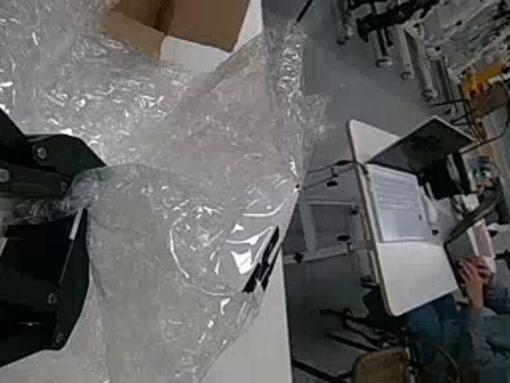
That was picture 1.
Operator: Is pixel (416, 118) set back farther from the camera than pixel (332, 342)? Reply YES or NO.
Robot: YES
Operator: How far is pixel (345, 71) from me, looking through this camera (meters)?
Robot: About 2.75 m from the camera.
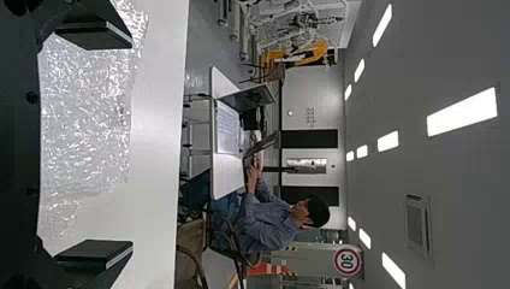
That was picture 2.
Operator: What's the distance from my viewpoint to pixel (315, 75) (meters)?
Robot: Depth: 6.82 m.
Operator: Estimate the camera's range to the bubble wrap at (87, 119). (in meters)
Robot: 0.32 m.
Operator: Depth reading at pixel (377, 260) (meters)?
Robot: Approximately 5.23 m.
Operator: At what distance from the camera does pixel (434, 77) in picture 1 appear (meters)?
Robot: Depth: 4.32 m.
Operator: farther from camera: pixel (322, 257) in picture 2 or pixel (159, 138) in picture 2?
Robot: Pixel (322, 257) in picture 2 is the more distant one.
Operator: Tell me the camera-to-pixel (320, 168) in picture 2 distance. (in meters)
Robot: About 6.88 m.
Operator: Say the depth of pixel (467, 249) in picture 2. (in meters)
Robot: About 2.52 m.
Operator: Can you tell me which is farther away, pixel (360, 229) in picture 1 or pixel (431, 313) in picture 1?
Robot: Pixel (360, 229) in picture 1 is more distant.
